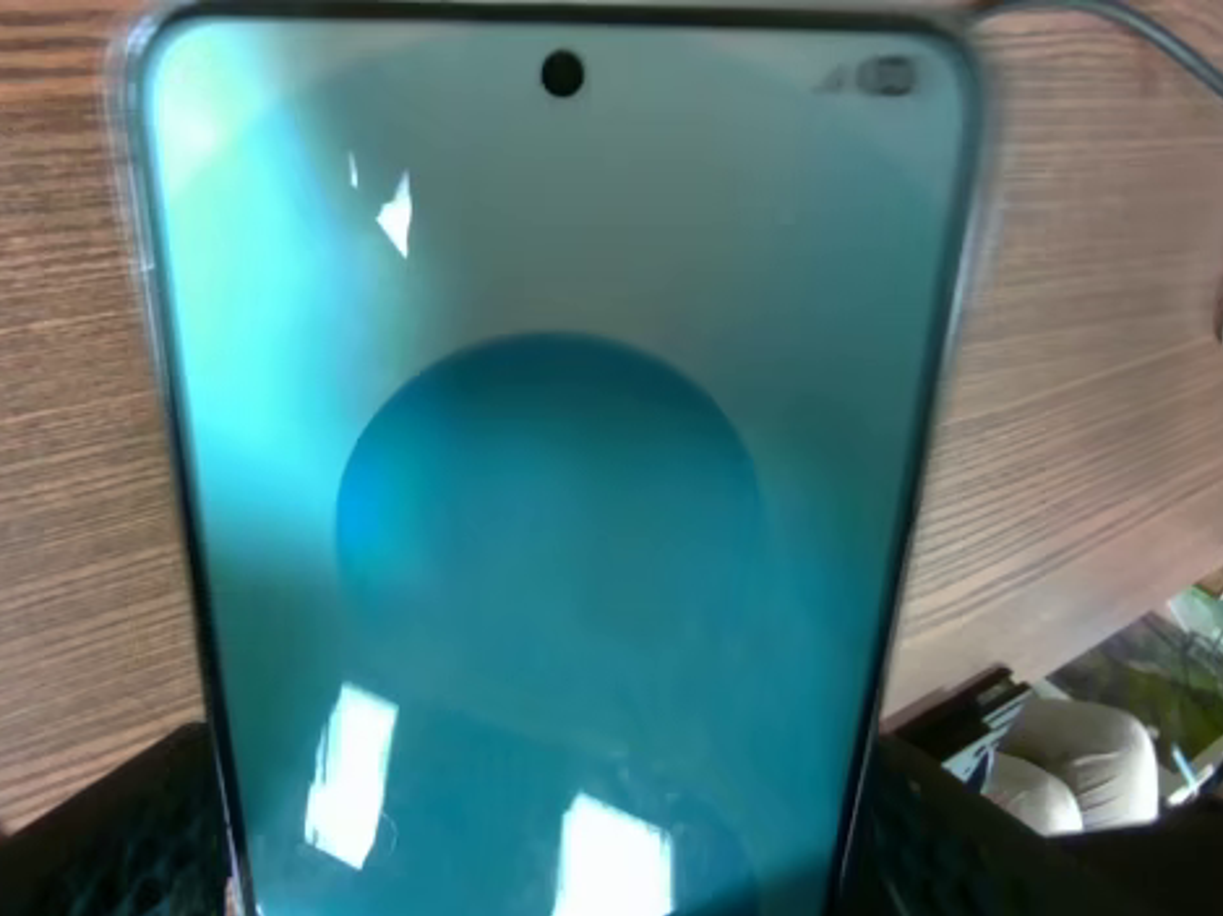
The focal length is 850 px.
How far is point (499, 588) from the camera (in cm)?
7.8
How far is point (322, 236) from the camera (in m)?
0.067
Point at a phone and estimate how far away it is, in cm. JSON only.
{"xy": [554, 238], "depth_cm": 6.7}
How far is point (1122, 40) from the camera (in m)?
0.227
